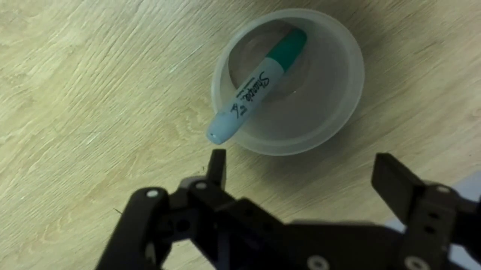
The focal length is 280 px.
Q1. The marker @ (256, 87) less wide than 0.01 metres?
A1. nope

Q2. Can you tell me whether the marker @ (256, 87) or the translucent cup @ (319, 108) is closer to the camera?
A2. the marker

